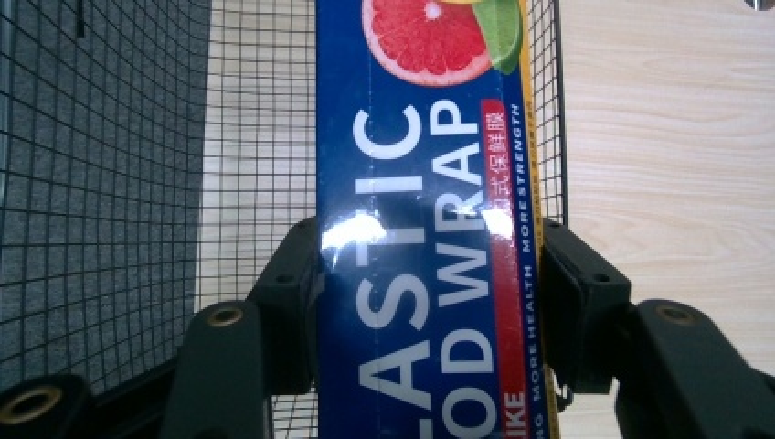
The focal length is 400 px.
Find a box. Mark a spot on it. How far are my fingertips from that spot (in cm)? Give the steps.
Where the fingertips would meet: pixel (421, 246), depth: about 11.4 cm
Box: pixel (428, 213), depth: about 7.1 cm
Forward = object depth - fingertip depth = 7.1 - 11.4 = -4.3 cm
Right of the fingertips: about -0.2 cm
Down from the fingertips: about -0.9 cm
Total distance = sqrt(forward^2 + right^2 + down^2) = sqrt((-4.3)^2 + (-0.2)^2 + (-0.9)^2) = 4.4 cm
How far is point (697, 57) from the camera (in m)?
0.398
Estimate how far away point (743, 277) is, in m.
0.393
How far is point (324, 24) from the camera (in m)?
0.076
